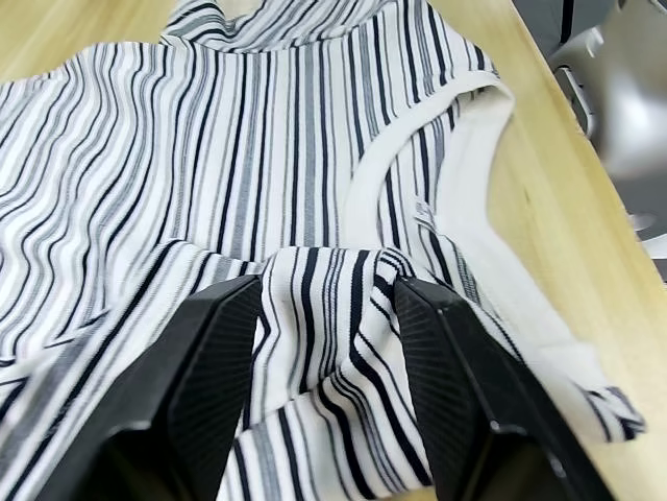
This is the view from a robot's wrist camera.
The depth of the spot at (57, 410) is 10.6 centimeters.
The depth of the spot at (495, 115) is 16.1 centimeters.
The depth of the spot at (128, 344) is 12.2 centimeters.
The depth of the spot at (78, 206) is 17.3 centimeters.
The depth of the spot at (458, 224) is 13.5 centimeters.
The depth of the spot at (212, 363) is 6.5 centimeters.
